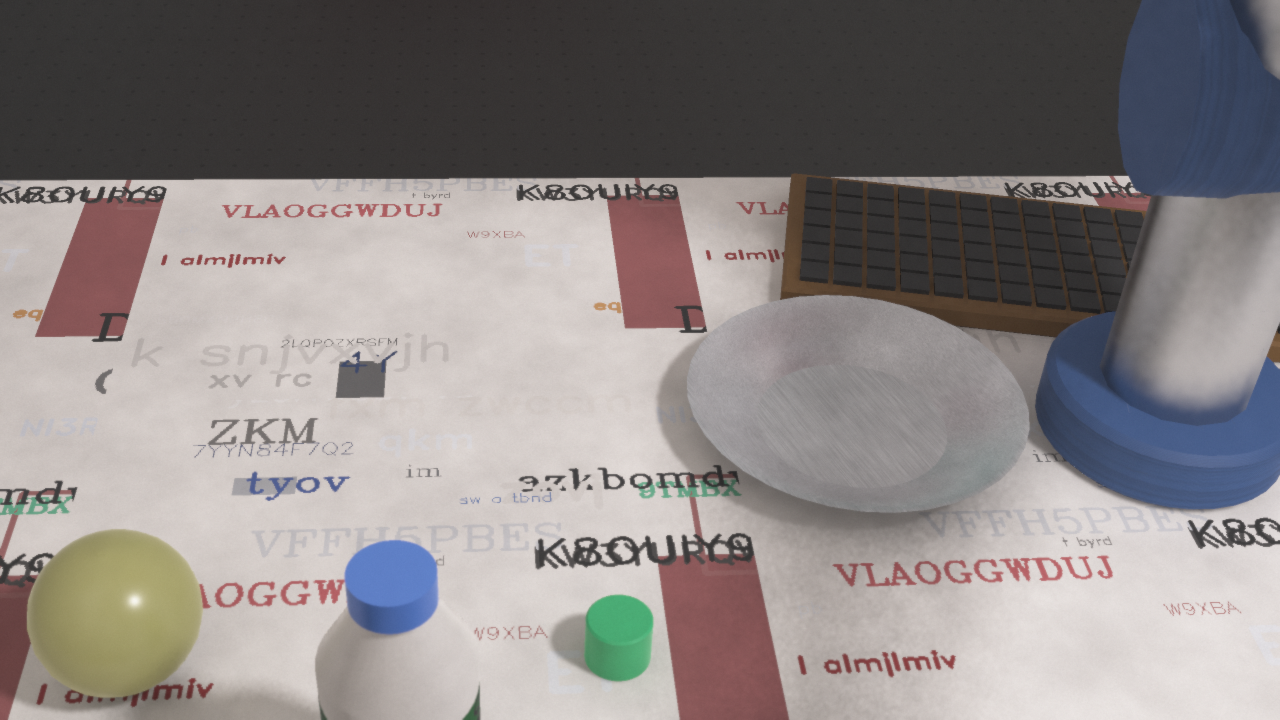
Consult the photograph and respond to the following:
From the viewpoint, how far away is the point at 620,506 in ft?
2.336

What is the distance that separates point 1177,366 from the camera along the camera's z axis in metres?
0.709

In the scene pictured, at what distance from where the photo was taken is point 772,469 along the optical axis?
0.720 metres

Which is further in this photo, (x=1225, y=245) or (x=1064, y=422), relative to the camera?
(x=1064, y=422)

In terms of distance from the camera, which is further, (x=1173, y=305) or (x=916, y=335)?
(x=916, y=335)

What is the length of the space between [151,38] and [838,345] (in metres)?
2.570

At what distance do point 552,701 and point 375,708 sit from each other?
0.141 meters

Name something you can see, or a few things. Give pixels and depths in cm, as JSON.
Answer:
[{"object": "ball", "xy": [114, 613], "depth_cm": 56.8}, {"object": "plate", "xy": [858, 403], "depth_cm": 77.6}]

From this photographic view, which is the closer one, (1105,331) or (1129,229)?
(1105,331)

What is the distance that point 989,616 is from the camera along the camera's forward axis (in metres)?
0.668

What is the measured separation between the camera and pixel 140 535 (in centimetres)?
59.7

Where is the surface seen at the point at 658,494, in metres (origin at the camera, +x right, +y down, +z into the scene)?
(0.009, 0.065, 0.720)

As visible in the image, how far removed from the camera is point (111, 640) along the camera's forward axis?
1.865 feet

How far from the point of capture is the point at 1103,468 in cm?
73.1

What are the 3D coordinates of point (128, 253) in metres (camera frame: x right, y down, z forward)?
(-0.294, -0.061, 0.857)

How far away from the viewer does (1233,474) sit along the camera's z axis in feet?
2.340

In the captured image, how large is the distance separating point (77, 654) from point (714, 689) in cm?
25.4

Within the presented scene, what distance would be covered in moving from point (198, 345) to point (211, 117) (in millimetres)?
2128
